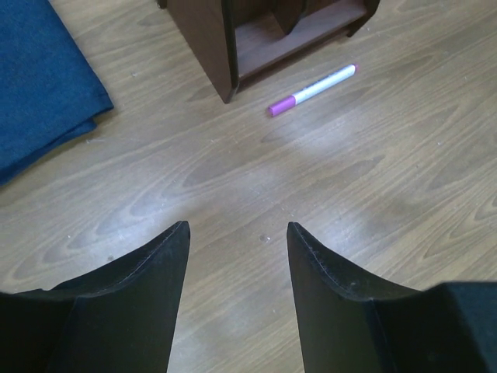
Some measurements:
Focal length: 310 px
Input: In the direction the fingers point, how far is the pink-capped marker ahead of the jaws?
A. 41.0in B. 88.7in C. 8.8in D. 18.9in
Output: C
Input: Give me the side offset to the pink-capped marker, measured from the fingertips.
A. 3.0in to the right B. 3.0in to the left
Output: A
